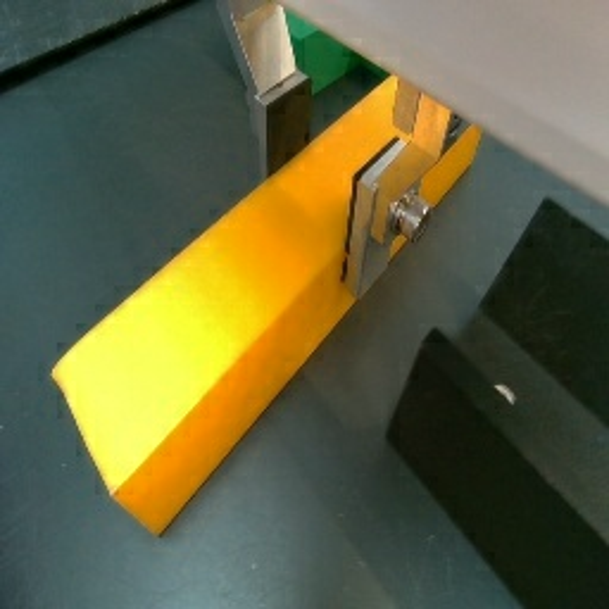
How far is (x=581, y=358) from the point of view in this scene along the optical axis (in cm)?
13.3

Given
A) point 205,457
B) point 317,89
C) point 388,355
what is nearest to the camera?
point 205,457

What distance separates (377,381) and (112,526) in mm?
100

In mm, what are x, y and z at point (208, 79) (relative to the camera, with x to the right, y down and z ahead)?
(-58, -111, 240)

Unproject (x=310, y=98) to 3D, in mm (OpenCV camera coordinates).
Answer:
(5, -58, 137)

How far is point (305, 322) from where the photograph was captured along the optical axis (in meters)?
0.13

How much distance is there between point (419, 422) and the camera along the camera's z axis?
0.11 m

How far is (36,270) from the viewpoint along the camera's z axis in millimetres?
170

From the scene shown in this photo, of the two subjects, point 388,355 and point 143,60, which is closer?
point 388,355

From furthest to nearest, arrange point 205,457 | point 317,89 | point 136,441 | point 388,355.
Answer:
point 317,89 > point 388,355 > point 205,457 > point 136,441

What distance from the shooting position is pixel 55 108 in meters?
0.23

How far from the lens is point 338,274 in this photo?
13.3cm

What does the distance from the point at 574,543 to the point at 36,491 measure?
158 mm

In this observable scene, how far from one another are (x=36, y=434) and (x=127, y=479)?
7.0 cm

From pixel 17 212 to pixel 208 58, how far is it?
0.454 feet

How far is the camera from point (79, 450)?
0.13m

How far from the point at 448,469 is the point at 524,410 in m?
0.04

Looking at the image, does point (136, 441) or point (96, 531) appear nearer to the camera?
point (136, 441)

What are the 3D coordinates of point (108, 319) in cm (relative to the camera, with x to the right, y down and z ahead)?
(-5.6, 0.3, 11.0)

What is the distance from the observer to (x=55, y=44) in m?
0.24

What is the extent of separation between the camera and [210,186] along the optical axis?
194mm

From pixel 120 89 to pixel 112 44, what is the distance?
47 millimetres
